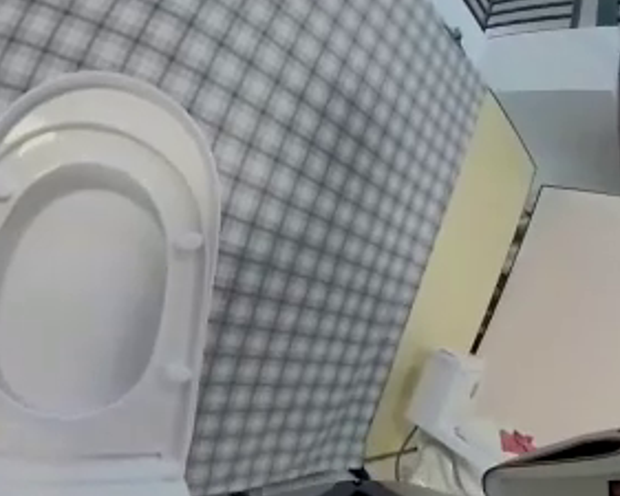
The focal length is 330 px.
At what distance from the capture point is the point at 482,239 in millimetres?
1430

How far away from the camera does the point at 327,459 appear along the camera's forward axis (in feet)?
3.591

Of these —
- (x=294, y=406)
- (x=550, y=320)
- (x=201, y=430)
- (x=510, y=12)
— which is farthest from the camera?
(x=510, y=12)

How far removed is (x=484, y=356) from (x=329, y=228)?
1.347 m

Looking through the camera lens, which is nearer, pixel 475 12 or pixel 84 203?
pixel 84 203

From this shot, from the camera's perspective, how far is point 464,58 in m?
1.145

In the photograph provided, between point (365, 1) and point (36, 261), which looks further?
point (365, 1)

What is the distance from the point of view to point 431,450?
115.6 cm

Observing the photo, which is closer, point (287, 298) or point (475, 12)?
point (287, 298)

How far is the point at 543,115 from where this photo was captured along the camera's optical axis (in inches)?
78.74

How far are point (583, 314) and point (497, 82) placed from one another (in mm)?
1786

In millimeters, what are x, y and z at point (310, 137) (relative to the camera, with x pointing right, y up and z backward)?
(-2, 274, -824)

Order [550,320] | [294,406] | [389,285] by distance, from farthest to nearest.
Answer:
[550,320]
[389,285]
[294,406]

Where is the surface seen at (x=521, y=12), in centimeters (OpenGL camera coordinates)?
(170.6, 209.1, -227.2)

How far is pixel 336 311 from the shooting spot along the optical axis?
0.982 metres

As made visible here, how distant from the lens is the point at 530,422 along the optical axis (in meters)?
1.317

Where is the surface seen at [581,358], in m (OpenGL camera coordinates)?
(1.338, -0.507, -1.269)

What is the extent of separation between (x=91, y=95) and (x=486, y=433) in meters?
1.415

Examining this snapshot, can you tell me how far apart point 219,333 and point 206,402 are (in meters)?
0.188

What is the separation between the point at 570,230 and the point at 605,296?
43.0cm

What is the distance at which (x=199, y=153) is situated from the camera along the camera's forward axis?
0.480 m

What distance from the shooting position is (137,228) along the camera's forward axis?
460mm

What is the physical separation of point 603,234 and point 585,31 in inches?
62.96
